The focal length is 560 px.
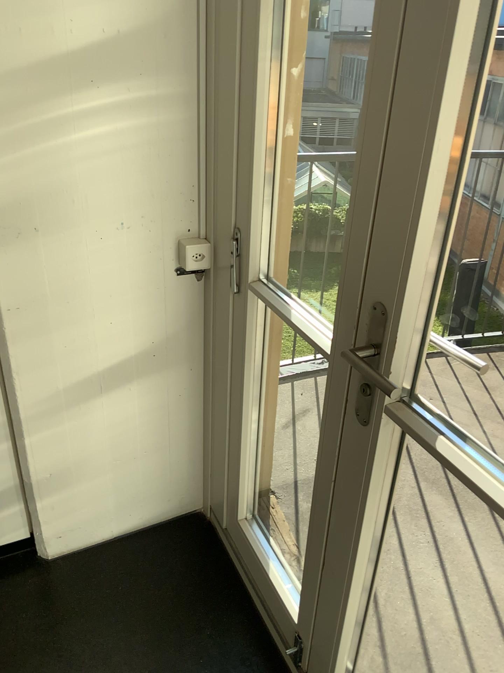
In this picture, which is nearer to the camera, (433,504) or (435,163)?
(435,163)

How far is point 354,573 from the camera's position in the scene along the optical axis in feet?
3.73

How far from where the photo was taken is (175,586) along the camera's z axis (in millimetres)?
1687

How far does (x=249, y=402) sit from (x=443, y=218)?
84 cm

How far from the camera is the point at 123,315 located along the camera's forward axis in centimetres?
150

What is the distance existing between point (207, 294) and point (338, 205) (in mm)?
481

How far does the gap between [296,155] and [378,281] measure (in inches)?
30.2

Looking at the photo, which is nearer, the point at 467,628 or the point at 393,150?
the point at 393,150

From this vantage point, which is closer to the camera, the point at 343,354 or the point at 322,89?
the point at 343,354

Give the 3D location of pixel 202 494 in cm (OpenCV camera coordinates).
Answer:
(-17, 55, 191)

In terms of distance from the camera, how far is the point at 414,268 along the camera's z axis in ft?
2.66

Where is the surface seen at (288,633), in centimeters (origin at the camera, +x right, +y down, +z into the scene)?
(9, 78, 146)

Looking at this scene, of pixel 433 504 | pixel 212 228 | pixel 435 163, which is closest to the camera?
pixel 435 163

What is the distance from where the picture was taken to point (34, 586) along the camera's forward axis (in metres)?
1.66

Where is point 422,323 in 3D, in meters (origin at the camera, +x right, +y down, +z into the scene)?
(0.27, -0.02, 0.88)

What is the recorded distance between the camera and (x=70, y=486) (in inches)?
66.1

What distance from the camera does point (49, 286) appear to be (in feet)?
4.52

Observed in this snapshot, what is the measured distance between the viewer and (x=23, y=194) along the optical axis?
1.26 m

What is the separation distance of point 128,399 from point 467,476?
3.52 ft

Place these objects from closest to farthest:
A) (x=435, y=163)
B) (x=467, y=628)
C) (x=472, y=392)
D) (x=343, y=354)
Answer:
1. (x=435, y=163)
2. (x=343, y=354)
3. (x=467, y=628)
4. (x=472, y=392)

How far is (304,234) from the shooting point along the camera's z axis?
65.0 inches

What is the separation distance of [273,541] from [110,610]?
507 mm

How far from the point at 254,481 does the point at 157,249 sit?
2.58 ft
